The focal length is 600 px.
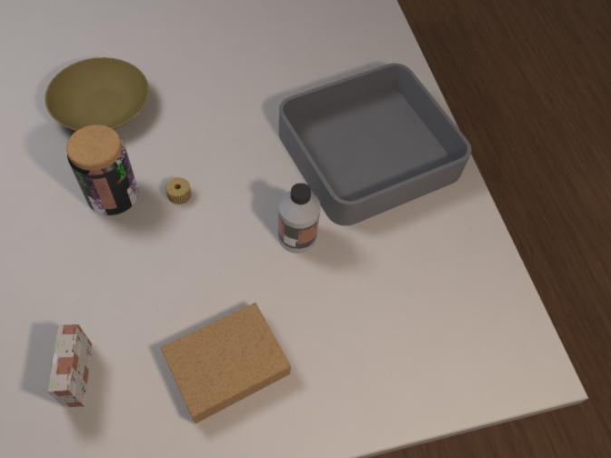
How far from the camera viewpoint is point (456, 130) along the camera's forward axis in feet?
3.403

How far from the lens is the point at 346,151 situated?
107.7 cm

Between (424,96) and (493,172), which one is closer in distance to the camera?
(424,96)

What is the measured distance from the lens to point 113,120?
1.083 metres

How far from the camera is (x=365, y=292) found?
93.7 centimetres

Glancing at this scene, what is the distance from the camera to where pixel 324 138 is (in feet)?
3.576

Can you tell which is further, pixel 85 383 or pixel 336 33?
pixel 336 33

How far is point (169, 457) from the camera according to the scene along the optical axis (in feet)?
2.611

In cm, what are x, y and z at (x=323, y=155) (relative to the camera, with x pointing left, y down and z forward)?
(-3.2, -13.1, 106.9)

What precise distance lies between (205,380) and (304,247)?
0.261 metres

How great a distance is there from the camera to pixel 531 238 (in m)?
2.043

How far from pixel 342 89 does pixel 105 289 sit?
0.542 metres

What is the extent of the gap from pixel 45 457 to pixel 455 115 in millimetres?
1933

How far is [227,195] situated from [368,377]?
1.254ft

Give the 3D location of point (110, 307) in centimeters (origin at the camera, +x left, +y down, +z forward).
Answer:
(29.2, 11.8, 90.1)

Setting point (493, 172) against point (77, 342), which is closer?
point (77, 342)

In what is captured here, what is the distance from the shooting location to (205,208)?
100.1 cm
